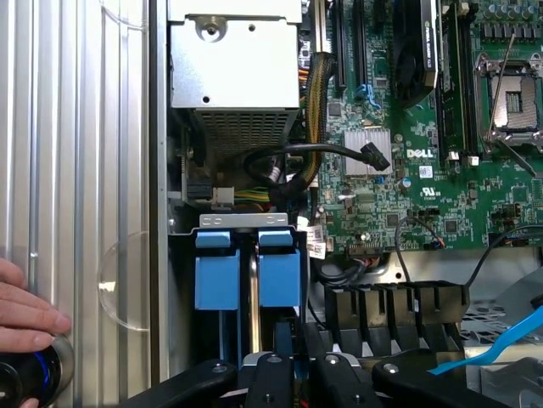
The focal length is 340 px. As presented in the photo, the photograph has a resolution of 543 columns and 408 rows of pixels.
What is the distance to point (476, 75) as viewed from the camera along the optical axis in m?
0.331

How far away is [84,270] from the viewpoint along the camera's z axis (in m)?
0.317

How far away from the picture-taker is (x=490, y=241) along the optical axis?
0.325 metres

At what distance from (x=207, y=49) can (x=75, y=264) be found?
0.837 feet

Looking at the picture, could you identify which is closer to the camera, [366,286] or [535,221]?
[366,286]

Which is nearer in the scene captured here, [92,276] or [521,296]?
[521,296]

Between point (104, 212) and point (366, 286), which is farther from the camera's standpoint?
point (104, 212)

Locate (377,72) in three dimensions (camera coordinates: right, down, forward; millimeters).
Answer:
(104, -133, 326)

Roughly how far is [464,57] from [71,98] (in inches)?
15.29

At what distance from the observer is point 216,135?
20.5cm

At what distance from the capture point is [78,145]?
1.063 ft

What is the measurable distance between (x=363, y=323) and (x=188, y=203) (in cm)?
14.7

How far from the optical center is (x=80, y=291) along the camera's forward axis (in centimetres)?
31.5

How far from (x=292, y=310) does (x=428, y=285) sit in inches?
5.20

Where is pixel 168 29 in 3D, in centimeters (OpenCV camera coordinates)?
(-5.0, -8.8, 16.2)

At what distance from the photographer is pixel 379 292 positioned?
237 mm

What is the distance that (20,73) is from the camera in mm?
324
